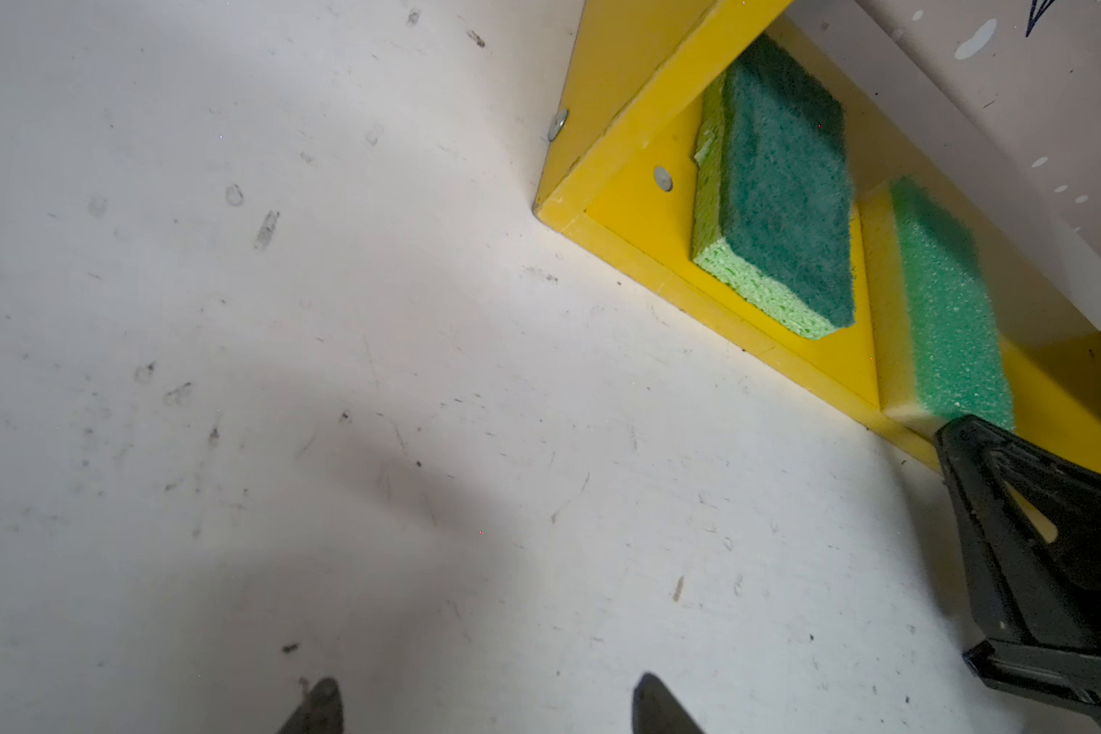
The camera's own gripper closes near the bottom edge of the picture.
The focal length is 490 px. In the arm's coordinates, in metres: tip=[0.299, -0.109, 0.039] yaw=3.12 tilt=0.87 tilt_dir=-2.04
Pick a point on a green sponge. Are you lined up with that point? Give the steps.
Green sponge: at (942, 377)
Spot straight below the gripper: (431, 671)
Error right in the picture ≈ 0.215 m
Error up in the picture ≈ 0.096 m
Picture right, in the arm's axes = (cos(yaw), sin(yaw)) = (cos(3.12), sin(3.12)) = (-1.000, 0.022)
Picture up, in the arm's axes = (-sin(yaw), cos(yaw)) = (-0.022, -1.000)
Move = error right · picture right + error up · picture up = 0.215 · (-1.000, 0.022) + 0.096 · (-0.022, -1.000) = (-0.217, -0.091) m
Target = tip + move = (0.299, -0.109) + (-0.217, -0.091) = (0.082, -0.200) m
Length of the move = √((-0.217)² + (-0.091)²) = 0.235 m
Lined up (within 0.02 m)? 0.235 ≥ 0.02, so no
